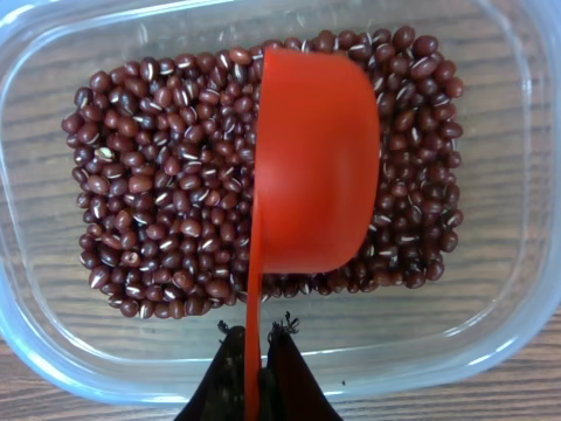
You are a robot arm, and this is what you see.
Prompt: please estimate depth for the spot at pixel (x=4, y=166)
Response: About 16.8 cm from the camera.

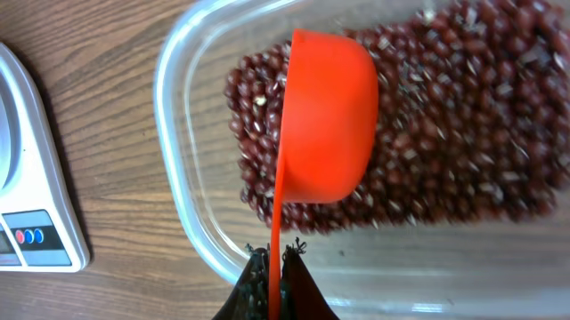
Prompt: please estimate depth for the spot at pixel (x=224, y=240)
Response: About 20.5 cm from the camera.

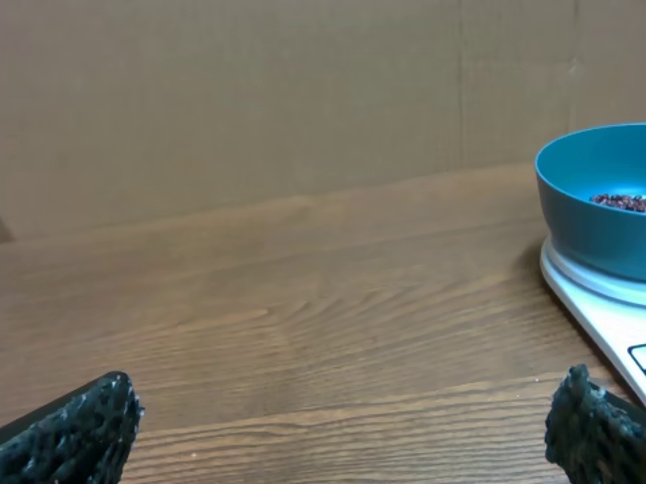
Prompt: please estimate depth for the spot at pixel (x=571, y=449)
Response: About 8.6 cm from the camera.

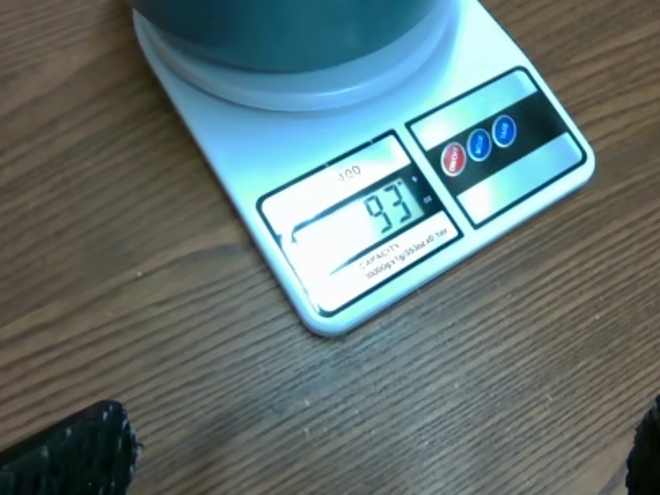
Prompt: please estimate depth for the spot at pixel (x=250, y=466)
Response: About 20.1 cm from the camera.

